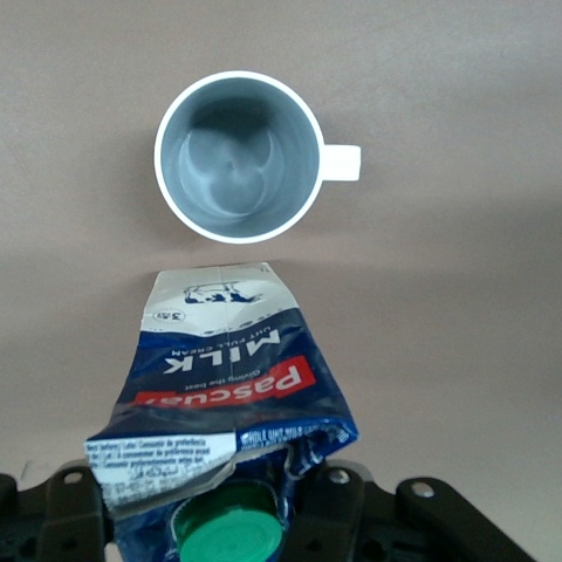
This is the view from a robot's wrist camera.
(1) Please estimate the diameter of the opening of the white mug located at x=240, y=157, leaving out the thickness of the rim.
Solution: 76mm
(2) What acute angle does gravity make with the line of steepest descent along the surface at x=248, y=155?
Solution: 89 degrees
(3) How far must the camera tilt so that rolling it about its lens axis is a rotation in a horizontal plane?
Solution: 15 degrees
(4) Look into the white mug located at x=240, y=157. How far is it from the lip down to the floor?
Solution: 94mm
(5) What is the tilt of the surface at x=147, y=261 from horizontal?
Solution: 0 degrees
